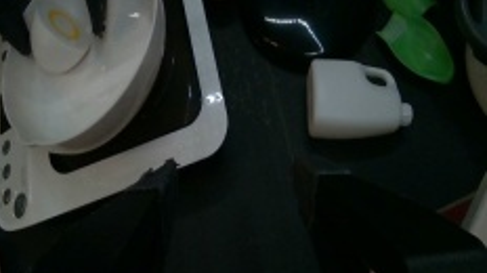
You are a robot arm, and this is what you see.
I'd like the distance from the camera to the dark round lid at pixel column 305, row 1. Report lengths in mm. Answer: That's 278 millimetres.
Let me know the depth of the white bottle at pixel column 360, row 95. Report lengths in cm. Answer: About 24.2 centimetres from the camera.
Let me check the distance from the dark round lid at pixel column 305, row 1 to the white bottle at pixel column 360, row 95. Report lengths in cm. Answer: That's roughly 7.9 centimetres.
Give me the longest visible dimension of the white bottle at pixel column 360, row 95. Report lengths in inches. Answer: Probably 2.6 inches.
